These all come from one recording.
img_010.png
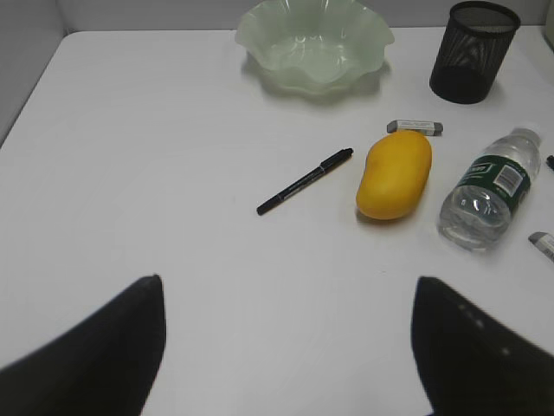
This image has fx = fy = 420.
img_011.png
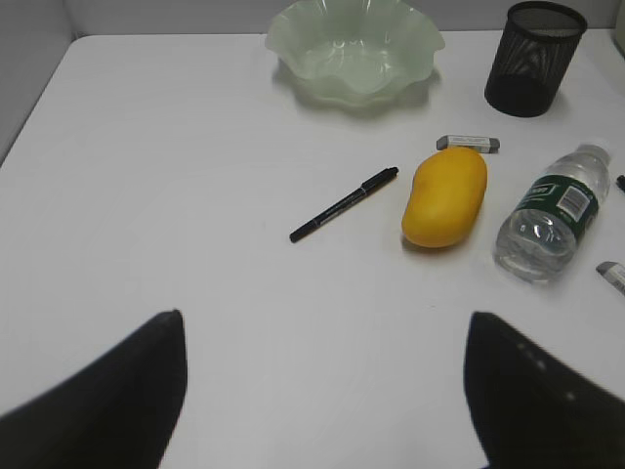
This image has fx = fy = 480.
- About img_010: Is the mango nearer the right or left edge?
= right
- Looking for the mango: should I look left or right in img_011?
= right
